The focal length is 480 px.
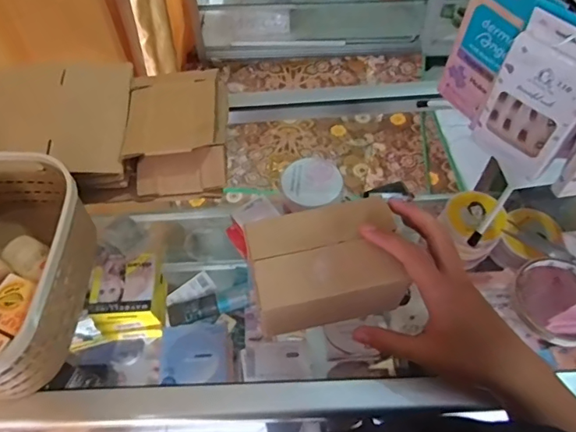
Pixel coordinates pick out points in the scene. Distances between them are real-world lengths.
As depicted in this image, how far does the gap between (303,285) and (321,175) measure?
290 mm

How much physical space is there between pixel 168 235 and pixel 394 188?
78.8 cm

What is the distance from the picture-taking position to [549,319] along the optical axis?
608 millimetres

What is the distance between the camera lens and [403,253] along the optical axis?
0.397m

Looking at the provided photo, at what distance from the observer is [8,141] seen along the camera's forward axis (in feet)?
2.120

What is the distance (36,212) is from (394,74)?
163.6 centimetres

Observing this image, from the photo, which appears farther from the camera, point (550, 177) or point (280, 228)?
point (550, 177)

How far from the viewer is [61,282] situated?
17.02 inches

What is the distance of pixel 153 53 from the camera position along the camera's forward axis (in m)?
1.403

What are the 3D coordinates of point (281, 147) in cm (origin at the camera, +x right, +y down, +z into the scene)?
(-2.6, -26.1, 183.0)

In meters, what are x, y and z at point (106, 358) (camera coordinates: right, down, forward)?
(-0.390, 0.304, 1.024)

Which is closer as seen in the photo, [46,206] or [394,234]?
[394,234]

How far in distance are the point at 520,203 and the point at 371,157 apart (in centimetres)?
102.1

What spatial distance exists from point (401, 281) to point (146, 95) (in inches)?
13.36

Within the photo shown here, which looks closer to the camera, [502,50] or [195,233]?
[502,50]

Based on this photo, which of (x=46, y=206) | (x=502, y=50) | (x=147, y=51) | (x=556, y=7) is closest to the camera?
(x=556, y=7)

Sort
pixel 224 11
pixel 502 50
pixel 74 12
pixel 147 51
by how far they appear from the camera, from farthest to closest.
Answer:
1. pixel 224 11
2. pixel 147 51
3. pixel 74 12
4. pixel 502 50

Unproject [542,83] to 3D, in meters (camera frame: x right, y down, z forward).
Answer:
(0.192, -0.101, 0.376)

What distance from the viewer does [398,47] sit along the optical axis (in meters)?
1.906

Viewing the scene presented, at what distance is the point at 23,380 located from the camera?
16.07 inches

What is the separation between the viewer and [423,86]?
1.986 feet

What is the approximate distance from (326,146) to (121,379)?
1.115 meters

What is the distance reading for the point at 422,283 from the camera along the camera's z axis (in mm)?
397
